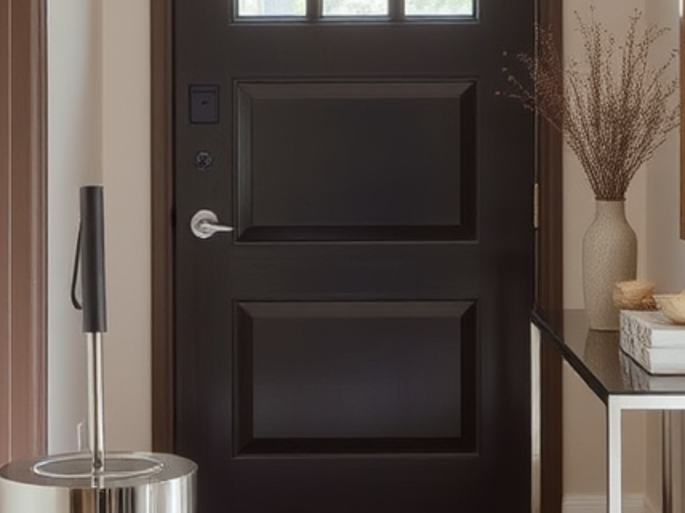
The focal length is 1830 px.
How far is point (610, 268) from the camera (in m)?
4.160
